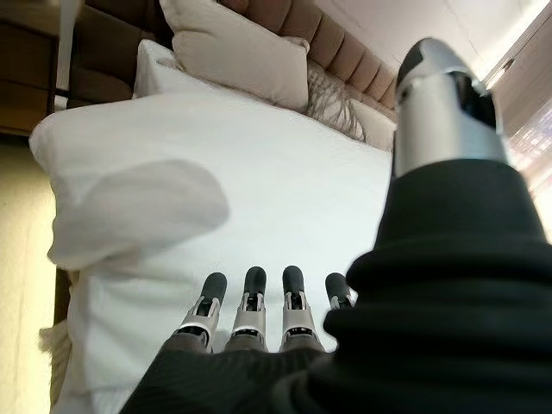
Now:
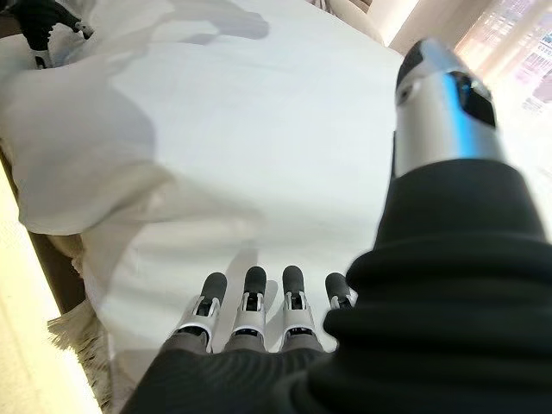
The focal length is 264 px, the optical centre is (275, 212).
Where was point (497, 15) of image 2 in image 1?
[536, 130]
